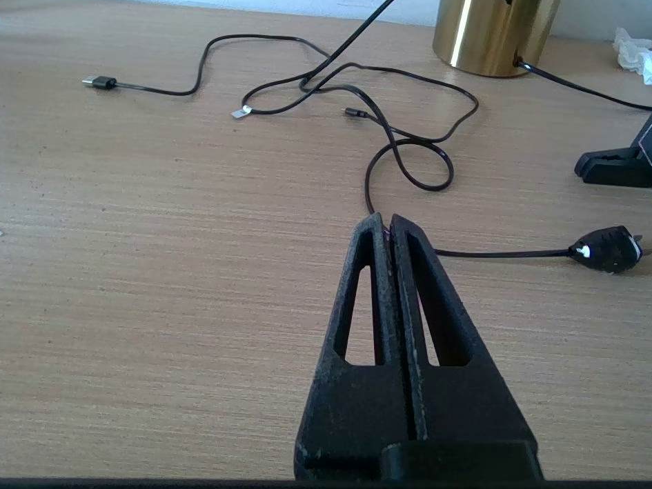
1. For this image, determine the depth of point (196,432).
0.239 m
2. For this image, determine the depth of point (410,42).
0.532 m
3. For this image, determine the depth of point (185,242).
0.325 m
4. For this image, determine the depth of point (148,277).
0.304 m
5. For this image, determine the depth of point (348,76).
0.478 m
6. For this image, determine the depth of point (326,425).
0.072 m
